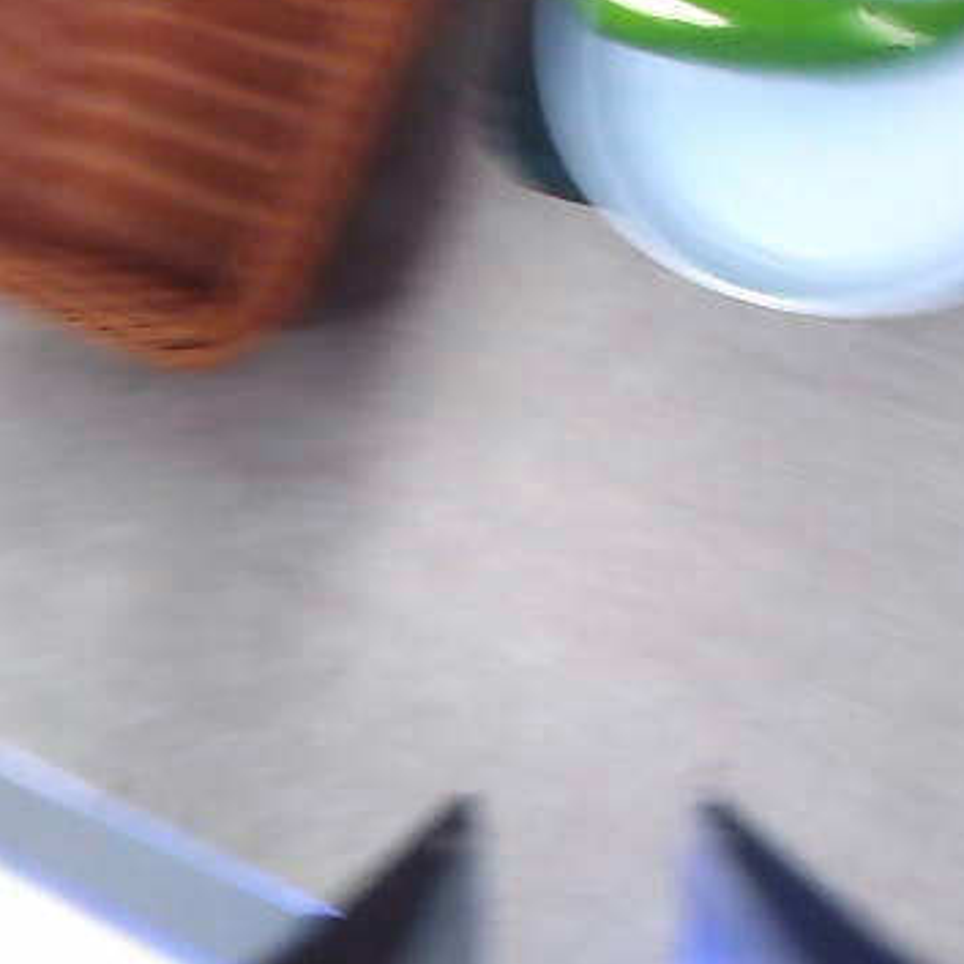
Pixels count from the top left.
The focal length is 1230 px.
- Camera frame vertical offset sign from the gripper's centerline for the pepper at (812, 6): Up
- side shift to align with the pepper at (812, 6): Right: 71 millimetres
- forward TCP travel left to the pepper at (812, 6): 310 millimetres
